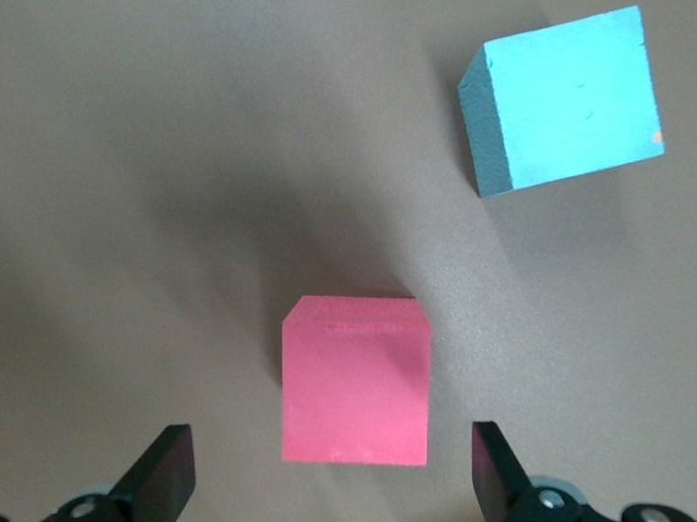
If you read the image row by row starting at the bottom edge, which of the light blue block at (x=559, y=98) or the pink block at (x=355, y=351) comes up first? the pink block
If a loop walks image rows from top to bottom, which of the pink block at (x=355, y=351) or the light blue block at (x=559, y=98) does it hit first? the light blue block
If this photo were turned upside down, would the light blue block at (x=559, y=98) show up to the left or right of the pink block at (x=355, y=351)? left
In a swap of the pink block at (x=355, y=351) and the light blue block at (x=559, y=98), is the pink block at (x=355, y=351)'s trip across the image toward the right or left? right
